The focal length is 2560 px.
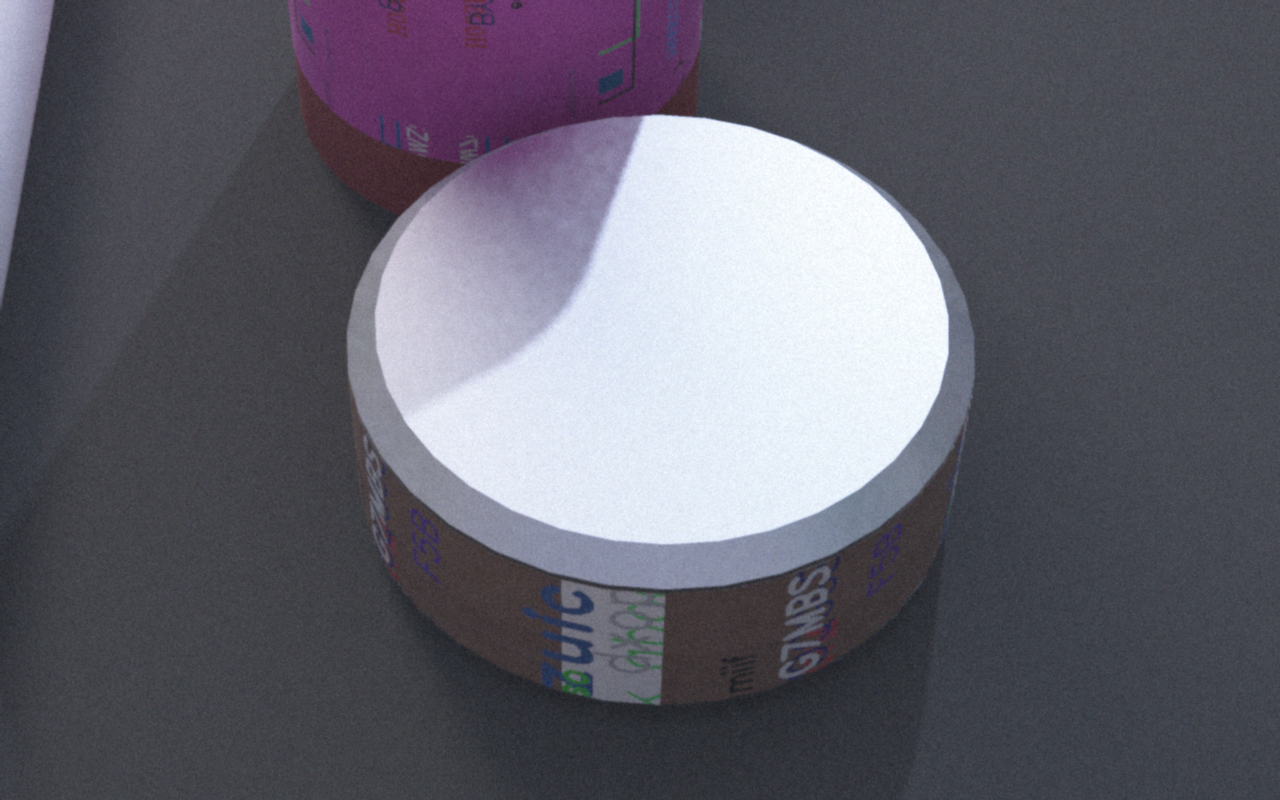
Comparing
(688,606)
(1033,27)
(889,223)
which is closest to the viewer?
(688,606)

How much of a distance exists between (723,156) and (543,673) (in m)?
0.079

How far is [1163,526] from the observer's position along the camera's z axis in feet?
1.201

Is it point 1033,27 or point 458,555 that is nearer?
point 458,555

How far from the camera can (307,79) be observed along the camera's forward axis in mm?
400

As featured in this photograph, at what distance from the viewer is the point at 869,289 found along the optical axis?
347mm

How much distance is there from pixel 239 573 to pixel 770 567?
81 millimetres

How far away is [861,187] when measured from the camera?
35.9 cm

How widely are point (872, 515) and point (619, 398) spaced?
0.036 m

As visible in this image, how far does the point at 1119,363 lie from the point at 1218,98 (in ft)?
0.207

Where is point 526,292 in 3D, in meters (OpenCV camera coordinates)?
(-0.015, -0.015, 0.345)

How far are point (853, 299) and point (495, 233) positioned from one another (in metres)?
0.050

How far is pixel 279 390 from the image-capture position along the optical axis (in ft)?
1.243

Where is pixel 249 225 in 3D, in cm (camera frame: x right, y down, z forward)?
(-6.1, -2.7, 40.1)

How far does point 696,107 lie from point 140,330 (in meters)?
0.098

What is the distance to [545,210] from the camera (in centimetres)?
35.5

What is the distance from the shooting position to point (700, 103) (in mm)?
420

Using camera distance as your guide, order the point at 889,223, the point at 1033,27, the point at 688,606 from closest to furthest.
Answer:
the point at 688,606 < the point at 889,223 < the point at 1033,27

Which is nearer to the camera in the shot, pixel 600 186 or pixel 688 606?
pixel 688 606

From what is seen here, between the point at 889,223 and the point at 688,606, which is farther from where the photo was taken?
the point at 889,223

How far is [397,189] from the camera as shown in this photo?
39.8 centimetres

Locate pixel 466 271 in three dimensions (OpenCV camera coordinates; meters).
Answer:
(-0.024, -0.017, 0.347)

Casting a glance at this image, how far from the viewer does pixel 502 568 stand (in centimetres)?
32.4
